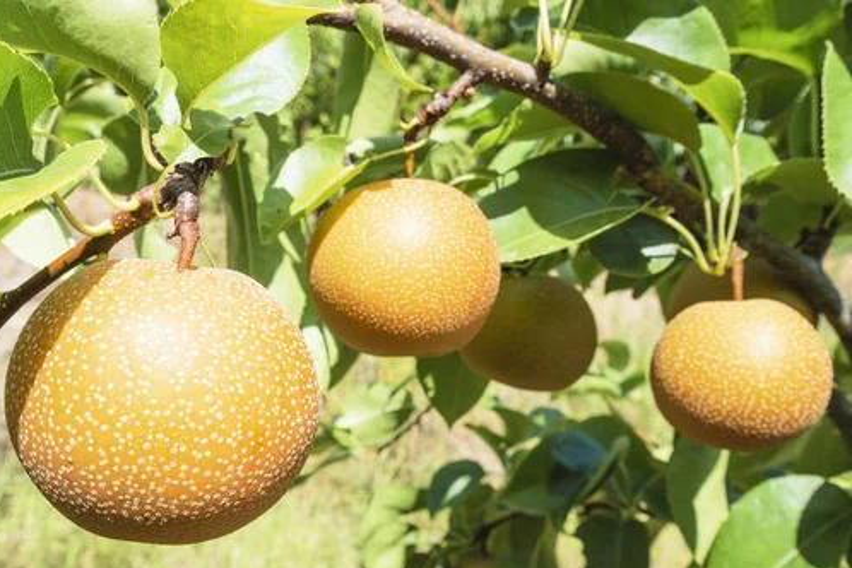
- the brown stem near (438, 112) range from camera: 504mm
- straight-line distance the brown stem near (438, 112) to the broad green leaf near (688, 79): 104mm
